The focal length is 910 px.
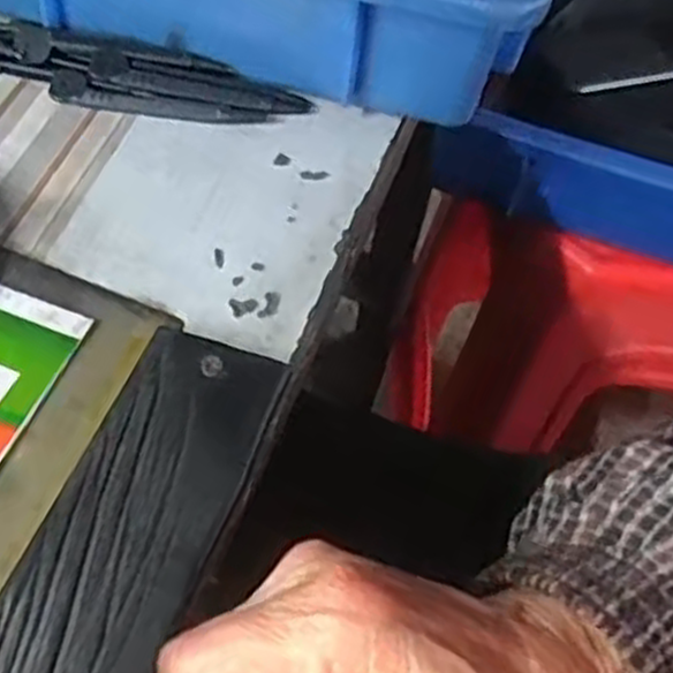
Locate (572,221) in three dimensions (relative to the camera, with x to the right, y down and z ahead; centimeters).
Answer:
(13.6, -6.8, 55.2)

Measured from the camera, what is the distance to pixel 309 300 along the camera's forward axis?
343mm

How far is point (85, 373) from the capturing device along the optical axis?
0.309m

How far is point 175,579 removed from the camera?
26.4 cm

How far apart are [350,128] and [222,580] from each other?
10.13 inches

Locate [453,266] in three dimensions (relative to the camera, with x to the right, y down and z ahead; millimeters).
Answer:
(113, -70, 913)

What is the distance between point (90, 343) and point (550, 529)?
0.162 m

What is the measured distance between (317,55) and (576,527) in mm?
219

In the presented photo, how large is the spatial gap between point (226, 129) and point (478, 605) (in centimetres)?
23.6

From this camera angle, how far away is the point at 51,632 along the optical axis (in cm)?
24.8

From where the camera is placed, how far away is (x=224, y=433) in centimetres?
29.4

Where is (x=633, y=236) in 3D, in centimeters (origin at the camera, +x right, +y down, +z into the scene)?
(16.8, -5.8, 54.7)

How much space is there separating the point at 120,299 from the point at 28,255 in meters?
0.045

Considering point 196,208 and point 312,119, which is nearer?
point 196,208

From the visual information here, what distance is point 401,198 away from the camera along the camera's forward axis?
0.852 m

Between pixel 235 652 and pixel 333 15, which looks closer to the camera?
pixel 235 652

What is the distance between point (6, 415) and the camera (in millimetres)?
293

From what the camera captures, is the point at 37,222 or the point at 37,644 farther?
the point at 37,222

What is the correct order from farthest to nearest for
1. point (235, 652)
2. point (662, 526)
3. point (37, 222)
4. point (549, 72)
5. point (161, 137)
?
point (549, 72), point (161, 137), point (37, 222), point (662, 526), point (235, 652)

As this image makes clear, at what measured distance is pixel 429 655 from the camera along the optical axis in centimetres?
21.5

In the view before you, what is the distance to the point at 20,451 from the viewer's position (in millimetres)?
286

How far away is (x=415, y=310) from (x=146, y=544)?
0.696 metres

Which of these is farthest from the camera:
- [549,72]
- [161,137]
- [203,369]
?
[549,72]
